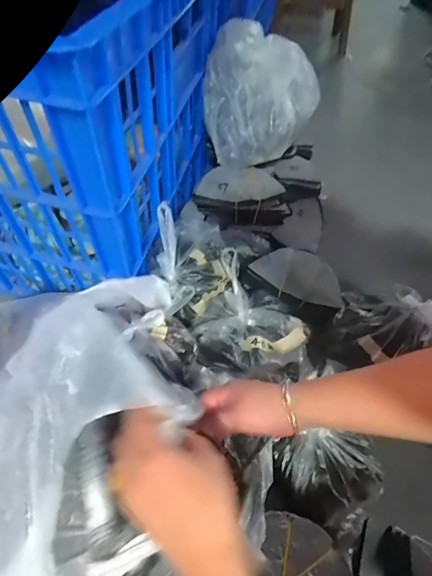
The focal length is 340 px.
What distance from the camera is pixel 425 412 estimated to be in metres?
0.28

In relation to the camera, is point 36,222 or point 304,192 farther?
point 304,192

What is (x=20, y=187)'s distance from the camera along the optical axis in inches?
15.64

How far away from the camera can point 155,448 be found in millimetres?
281

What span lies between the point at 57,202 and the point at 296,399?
0.34 metres

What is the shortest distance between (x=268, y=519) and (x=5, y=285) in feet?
1.79

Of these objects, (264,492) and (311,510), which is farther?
(311,510)

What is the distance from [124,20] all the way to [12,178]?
20.3cm

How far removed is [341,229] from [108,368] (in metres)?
0.61

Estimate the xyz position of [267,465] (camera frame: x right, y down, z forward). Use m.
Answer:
(0.064, 0.219, 0.424)

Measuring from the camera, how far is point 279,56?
2.020ft

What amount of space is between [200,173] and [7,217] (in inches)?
17.15

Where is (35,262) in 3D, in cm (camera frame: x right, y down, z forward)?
(-27.3, -3.9, 51.9)

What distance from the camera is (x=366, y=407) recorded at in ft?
1.00

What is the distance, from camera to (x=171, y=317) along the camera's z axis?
50.4 cm

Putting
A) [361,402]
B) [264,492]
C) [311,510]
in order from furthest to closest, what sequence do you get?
[311,510]
[264,492]
[361,402]

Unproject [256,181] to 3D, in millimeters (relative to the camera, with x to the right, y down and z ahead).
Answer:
(75, -199, 641)

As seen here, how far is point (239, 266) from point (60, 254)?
0.924 ft

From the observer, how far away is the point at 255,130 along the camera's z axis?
0.59m

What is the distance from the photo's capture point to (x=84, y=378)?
310 millimetres

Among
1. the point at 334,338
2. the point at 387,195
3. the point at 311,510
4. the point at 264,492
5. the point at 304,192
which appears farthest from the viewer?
the point at 387,195

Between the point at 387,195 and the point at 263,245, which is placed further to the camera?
the point at 387,195

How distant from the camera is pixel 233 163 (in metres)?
0.64
